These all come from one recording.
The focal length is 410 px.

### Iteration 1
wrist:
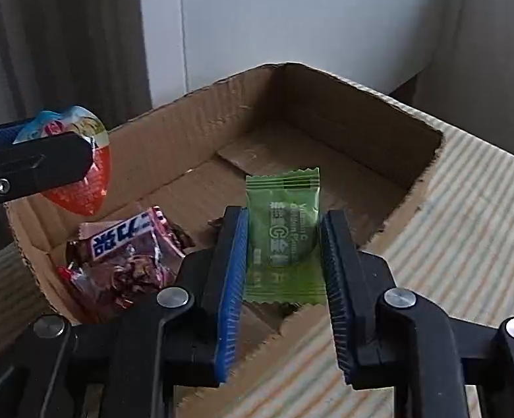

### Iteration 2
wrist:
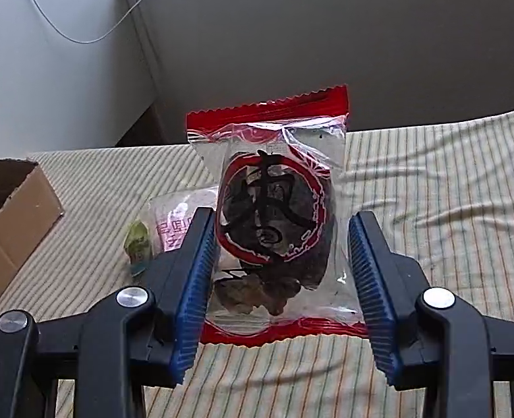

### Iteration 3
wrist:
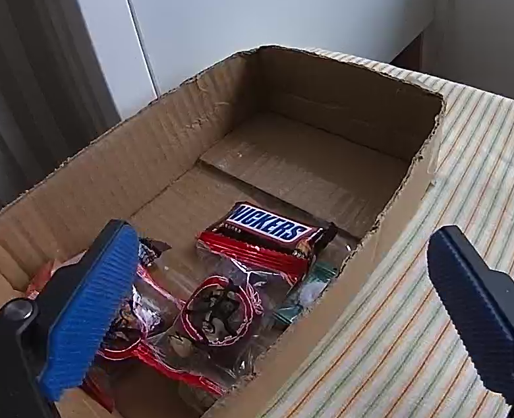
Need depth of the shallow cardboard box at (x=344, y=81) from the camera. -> Looks like 0.264m.
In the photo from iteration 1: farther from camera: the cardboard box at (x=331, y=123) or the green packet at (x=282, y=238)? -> The cardboard box is farther.
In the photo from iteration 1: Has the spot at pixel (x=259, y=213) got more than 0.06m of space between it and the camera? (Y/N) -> Y.
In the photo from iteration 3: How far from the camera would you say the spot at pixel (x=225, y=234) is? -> It's 0.236m away.
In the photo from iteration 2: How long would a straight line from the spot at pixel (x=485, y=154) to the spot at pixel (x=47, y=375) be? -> Just about 0.378m.
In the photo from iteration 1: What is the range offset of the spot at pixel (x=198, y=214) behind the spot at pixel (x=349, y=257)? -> 0.194m.
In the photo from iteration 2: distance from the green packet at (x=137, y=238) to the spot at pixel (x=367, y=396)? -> Estimated: 0.211m.
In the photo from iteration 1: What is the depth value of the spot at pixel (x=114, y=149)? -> About 0.265m.
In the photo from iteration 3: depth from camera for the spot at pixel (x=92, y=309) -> Roughly 0.088m.
